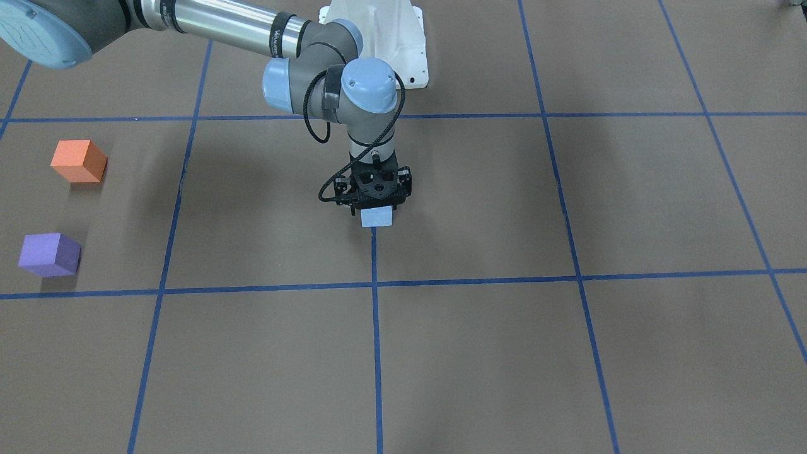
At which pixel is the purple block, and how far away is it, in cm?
(47, 255), 76.4 cm
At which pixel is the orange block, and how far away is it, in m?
(78, 161), 0.843 m
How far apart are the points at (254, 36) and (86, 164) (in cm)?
45.0
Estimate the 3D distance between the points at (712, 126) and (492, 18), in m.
0.596
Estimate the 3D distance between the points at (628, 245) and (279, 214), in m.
0.716
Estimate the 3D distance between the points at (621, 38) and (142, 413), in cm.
135.3
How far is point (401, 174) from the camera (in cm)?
79.5
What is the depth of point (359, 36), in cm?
74.4
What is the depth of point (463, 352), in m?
0.788
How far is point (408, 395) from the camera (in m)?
0.754
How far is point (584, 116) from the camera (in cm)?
102.6
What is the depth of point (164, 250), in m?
0.844
